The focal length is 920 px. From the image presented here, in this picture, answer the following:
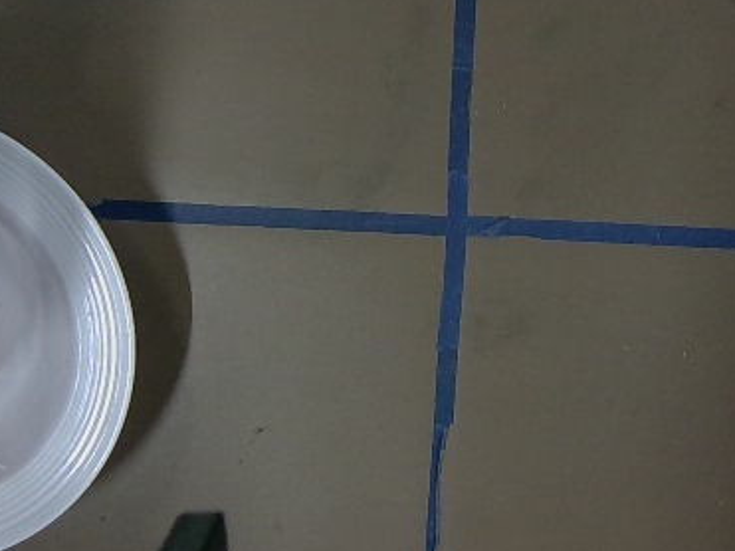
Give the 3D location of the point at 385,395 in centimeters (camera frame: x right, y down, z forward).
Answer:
(0.9, 6.0, 47.1)

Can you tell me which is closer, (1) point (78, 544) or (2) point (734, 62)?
(2) point (734, 62)

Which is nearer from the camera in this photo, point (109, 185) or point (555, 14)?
point (555, 14)

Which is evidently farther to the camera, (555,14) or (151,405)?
(151,405)

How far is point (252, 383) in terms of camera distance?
1.558 feet

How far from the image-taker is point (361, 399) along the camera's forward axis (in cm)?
47.2

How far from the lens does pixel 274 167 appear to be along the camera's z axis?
450 mm

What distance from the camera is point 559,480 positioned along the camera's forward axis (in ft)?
1.556

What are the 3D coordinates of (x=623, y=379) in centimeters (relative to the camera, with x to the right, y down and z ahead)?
(12.9, 5.3, 46.0)

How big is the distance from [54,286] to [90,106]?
3.46 inches

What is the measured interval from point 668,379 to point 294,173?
0.703 ft

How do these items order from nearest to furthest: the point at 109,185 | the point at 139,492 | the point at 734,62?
1. the point at 734,62
2. the point at 109,185
3. the point at 139,492

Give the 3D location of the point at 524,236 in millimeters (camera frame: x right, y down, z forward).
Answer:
(77, -19, 448)

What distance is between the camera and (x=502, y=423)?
0.470 meters

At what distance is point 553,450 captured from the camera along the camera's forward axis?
471mm

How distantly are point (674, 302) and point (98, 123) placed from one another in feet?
0.974

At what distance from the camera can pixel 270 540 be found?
19.38 inches

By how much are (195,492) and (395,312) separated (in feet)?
0.458

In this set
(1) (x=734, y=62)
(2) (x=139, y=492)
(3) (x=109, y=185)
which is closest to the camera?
(1) (x=734, y=62)

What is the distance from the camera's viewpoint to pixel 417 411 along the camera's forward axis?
0.472 m

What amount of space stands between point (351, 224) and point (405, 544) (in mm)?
169

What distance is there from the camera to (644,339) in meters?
0.455

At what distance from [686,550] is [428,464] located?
0.463 feet
